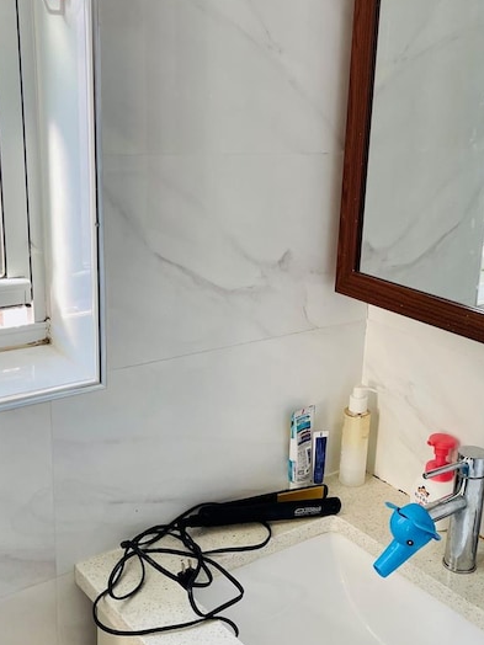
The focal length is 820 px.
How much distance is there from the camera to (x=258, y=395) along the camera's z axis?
135 centimetres

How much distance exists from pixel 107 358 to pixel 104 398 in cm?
6

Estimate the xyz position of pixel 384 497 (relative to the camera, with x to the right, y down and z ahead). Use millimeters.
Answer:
(252, 309, 1432)

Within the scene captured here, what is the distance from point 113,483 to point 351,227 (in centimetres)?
54

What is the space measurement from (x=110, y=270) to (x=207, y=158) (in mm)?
214

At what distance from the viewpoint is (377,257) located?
1277mm

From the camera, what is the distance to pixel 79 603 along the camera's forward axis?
1240mm

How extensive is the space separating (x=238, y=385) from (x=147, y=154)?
40cm

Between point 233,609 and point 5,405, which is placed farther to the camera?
point 233,609

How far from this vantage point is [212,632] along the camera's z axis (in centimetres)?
109

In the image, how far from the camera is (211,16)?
1139mm

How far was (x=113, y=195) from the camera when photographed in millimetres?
1112

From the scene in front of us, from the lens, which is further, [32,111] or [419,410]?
[419,410]

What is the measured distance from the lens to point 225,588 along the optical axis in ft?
3.96

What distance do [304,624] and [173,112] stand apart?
0.79 metres

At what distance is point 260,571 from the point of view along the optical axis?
126 centimetres

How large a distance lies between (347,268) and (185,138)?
35 centimetres

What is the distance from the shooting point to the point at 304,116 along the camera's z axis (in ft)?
4.17

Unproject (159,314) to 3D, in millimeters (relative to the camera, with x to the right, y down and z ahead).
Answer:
(-118, -12, 1200)

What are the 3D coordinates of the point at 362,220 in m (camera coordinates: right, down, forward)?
(0.19, -0.16, 1.29)
